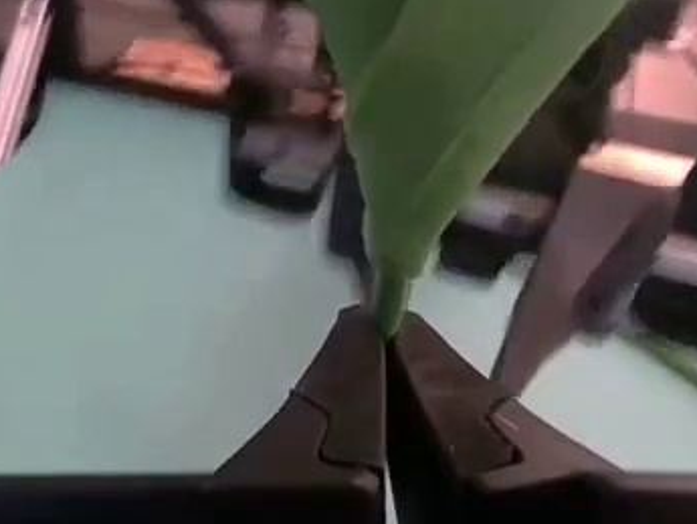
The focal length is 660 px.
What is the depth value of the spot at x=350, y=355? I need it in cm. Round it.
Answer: Roughly 9 cm.
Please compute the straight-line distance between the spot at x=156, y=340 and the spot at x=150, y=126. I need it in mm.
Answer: Roughly 258 mm in a straight line.
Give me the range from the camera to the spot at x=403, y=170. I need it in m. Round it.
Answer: It's roughly 0.09 m from the lens.
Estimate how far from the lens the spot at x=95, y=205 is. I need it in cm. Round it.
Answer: That's 50 cm.
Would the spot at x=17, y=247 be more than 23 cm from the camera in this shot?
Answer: Yes.
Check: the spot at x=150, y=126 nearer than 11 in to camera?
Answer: No.
